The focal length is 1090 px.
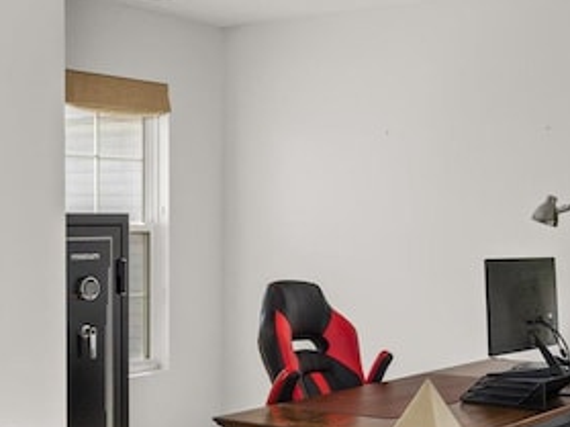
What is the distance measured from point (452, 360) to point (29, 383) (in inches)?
79.7

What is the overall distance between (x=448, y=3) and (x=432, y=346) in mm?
1656

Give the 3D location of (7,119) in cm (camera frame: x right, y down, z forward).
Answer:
(-105, -35, 421)

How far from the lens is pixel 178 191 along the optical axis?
5.80 m

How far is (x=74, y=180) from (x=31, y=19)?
4.10 ft

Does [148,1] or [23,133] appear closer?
[23,133]

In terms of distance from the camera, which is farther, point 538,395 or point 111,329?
point 111,329

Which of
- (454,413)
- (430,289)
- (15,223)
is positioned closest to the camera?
(454,413)

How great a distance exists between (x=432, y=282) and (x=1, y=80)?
2.24 metres

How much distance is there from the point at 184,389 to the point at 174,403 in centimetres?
10

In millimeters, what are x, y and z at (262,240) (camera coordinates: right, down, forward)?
(-119, 145, 5903)

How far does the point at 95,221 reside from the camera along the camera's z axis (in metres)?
4.81

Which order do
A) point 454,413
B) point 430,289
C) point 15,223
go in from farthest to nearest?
point 430,289
point 15,223
point 454,413

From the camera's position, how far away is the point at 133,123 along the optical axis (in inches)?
223

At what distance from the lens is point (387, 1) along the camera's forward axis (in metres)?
5.31

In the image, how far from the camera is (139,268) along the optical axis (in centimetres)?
573

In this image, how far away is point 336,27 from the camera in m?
5.63

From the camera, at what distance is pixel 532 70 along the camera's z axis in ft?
16.2

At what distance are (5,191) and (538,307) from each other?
6.74 feet

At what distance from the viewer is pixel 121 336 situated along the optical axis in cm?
490

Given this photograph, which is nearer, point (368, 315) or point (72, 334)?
point (72, 334)

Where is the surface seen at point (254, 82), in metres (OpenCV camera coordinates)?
(-0.16, -0.71, 5.97)

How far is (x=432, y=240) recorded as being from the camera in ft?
17.2
